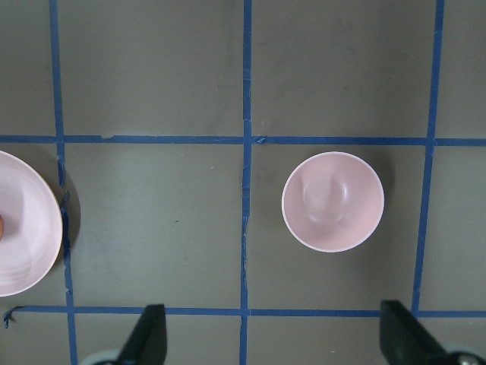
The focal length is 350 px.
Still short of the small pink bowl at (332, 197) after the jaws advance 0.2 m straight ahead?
Yes.
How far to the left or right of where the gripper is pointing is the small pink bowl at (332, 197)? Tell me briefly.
About 0.100 m right, I think.
